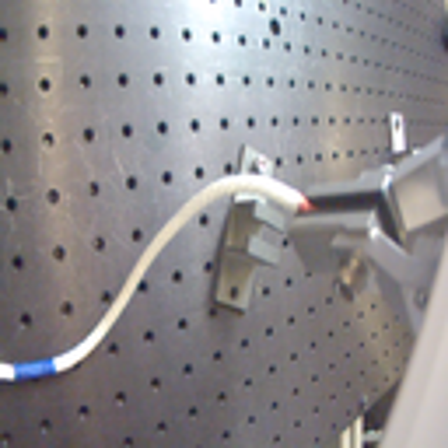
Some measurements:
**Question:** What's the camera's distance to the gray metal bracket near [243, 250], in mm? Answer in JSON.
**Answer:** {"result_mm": 239}

